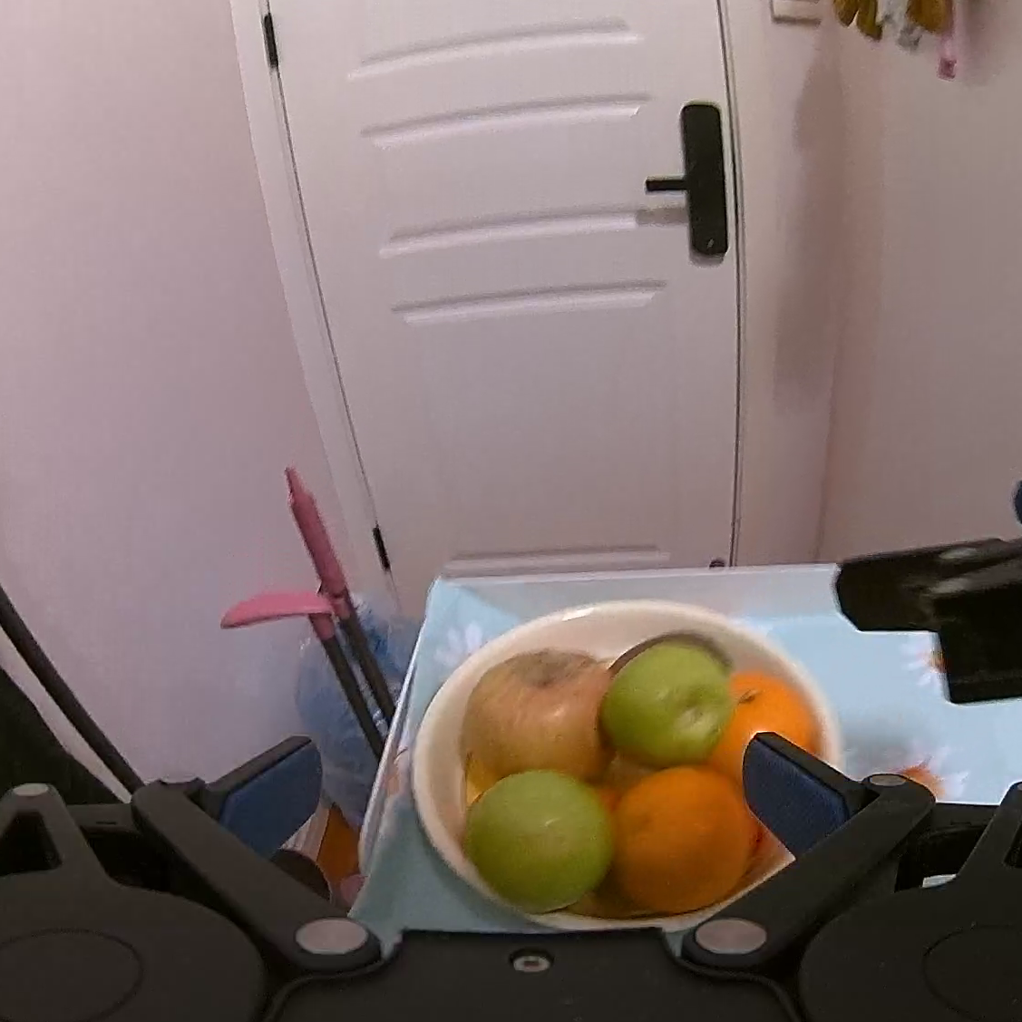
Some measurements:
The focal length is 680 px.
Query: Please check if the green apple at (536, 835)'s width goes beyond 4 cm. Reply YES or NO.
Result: YES.
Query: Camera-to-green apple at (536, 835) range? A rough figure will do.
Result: From where the picture was taken, the green apple at (536, 835) is about 23 cm away.
